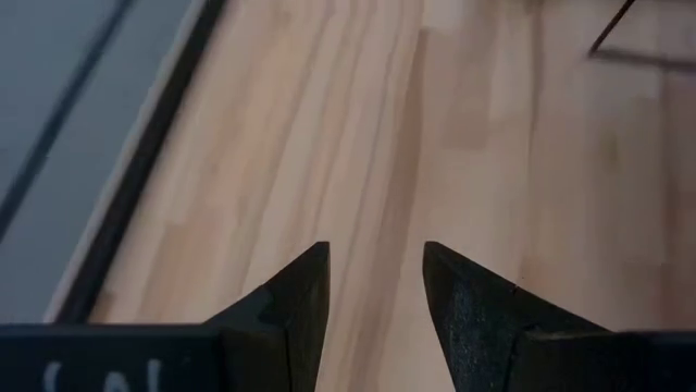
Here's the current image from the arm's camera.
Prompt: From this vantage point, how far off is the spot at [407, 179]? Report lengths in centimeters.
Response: 36.6 cm, roughly.

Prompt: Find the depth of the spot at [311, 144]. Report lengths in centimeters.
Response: That's 38.1 cm.

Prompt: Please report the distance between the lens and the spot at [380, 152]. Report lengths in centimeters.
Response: Roughly 37.6 cm from the viewpoint.

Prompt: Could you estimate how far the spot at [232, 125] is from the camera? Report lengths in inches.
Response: The depth is 15.3 in.

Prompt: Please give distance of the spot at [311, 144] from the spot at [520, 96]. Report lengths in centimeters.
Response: Around 24.1 cm.

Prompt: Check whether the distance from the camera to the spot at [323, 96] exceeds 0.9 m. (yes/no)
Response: No

